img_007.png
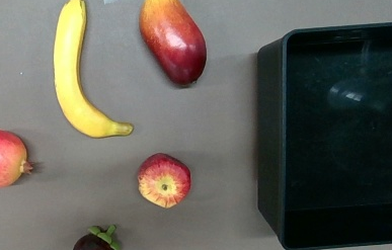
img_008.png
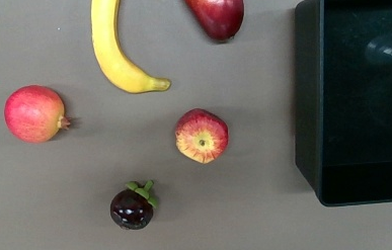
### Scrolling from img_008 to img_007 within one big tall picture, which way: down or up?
Up

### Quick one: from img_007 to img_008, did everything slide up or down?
Up

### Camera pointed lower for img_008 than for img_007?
Yes

